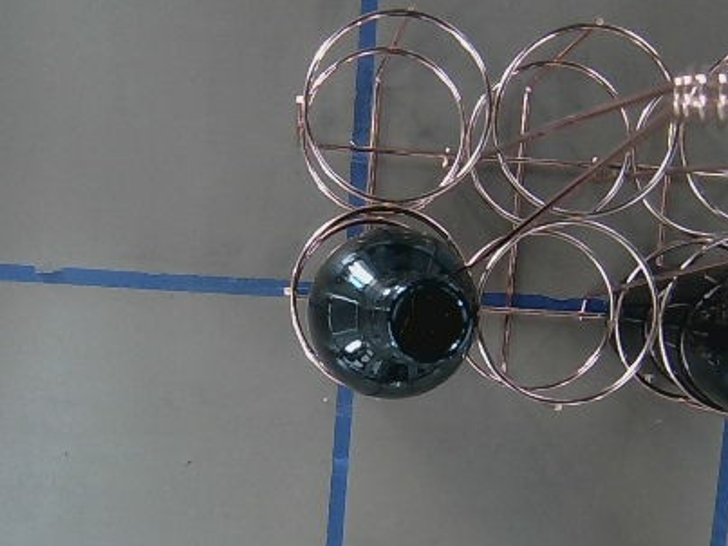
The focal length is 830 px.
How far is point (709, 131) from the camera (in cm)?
49.5
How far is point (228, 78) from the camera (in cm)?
48.8
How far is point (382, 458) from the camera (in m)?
0.514
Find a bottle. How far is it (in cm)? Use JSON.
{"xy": [394, 306], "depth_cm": 24.8}
